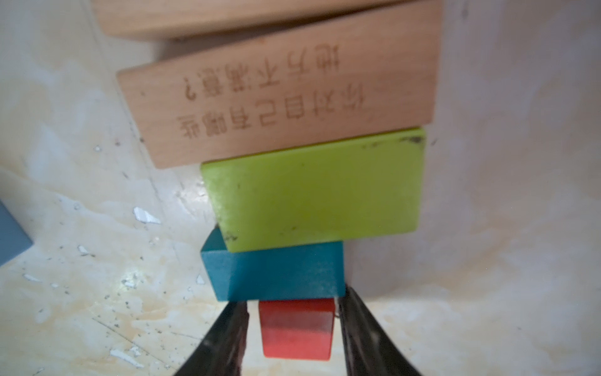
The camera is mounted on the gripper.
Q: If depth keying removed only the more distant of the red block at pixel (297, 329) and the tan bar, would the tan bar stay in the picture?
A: yes
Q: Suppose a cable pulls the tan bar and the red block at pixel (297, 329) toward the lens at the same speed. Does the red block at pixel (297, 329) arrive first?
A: no
